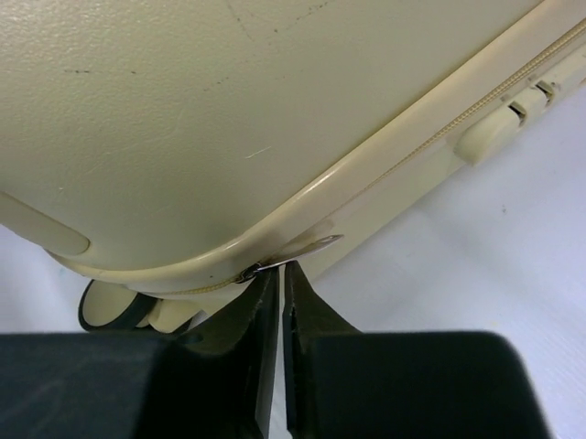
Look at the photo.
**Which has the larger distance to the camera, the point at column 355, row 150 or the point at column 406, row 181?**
The point at column 406, row 181

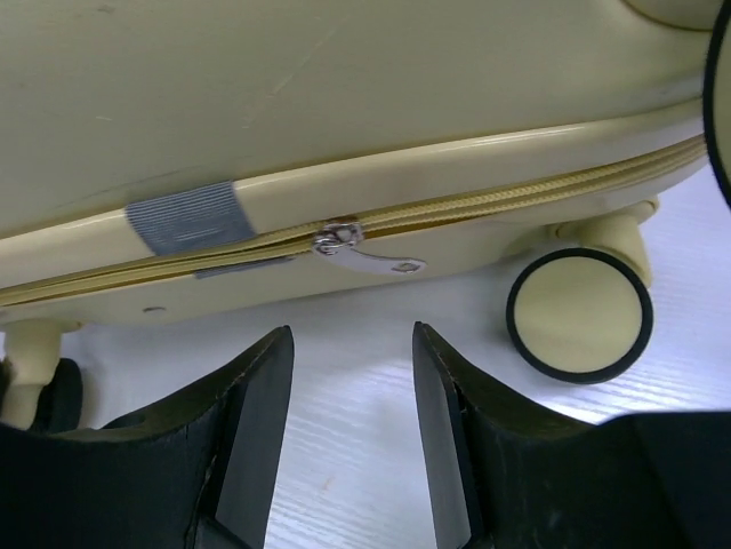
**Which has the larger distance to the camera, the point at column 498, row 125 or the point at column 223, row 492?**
The point at column 498, row 125

